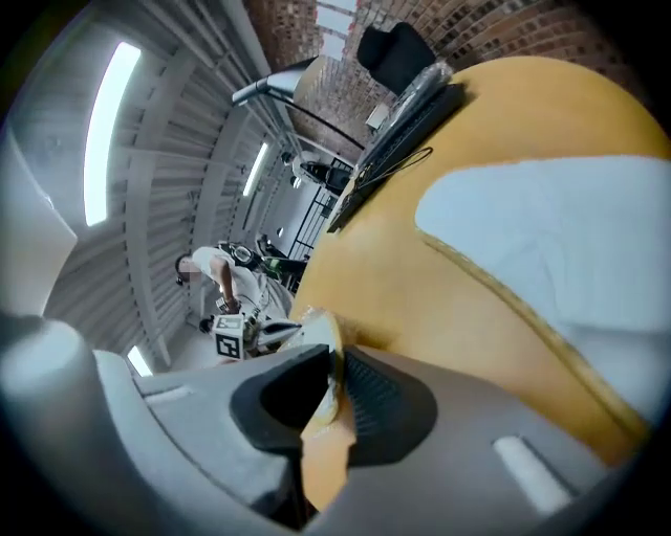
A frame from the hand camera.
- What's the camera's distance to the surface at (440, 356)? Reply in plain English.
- I'd say 0.078 m.
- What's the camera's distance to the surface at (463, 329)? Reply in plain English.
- I'd say 0.073 m.
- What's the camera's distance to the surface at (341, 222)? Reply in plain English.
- I'd say 0.409 m.
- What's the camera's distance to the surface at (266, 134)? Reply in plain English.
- I'd say 3.178 m.
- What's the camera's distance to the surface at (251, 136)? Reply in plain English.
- I'd say 2.683 m.
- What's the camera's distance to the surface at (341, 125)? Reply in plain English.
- I'd say 2.361 m.
